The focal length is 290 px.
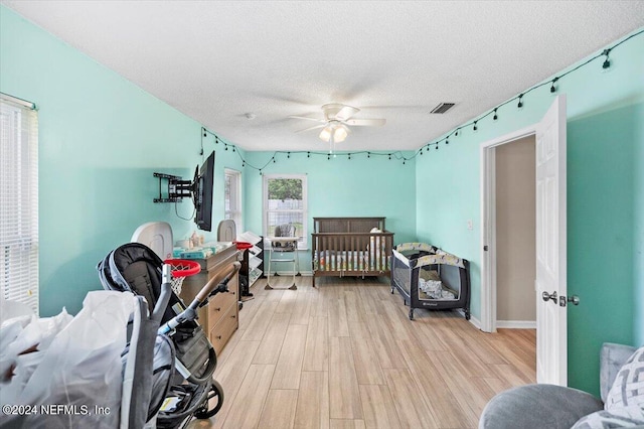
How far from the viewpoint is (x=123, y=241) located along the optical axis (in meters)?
2.36

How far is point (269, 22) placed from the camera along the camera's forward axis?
1631 millimetres

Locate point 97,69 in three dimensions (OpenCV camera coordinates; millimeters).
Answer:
(-1577, -1012, 2068)

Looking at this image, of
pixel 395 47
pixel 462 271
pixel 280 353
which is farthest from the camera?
pixel 462 271

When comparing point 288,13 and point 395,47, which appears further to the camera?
point 395,47

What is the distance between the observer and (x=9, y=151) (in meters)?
1.51

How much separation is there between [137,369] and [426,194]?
505 centimetres

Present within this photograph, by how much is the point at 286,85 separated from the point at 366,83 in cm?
67

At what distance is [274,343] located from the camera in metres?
3.01

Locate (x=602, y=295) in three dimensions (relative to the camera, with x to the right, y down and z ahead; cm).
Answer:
(185, 53, 195)

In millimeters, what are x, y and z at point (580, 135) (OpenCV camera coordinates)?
(1827, -559, 2088)

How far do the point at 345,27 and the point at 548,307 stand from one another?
2.18 meters

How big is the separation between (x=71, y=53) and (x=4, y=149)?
78 cm

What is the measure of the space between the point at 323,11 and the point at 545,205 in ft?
6.24

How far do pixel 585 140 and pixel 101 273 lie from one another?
3.22m

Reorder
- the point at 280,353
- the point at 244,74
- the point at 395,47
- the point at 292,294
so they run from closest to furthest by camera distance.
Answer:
the point at 395,47 → the point at 244,74 → the point at 280,353 → the point at 292,294

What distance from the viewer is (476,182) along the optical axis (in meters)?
3.49

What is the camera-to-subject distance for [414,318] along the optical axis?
12.0ft

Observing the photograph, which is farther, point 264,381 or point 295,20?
point 264,381

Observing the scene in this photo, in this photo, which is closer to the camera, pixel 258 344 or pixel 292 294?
pixel 258 344

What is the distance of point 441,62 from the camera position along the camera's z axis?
2119mm

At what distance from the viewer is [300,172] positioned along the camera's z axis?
229 inches

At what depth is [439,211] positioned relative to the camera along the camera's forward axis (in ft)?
15.3
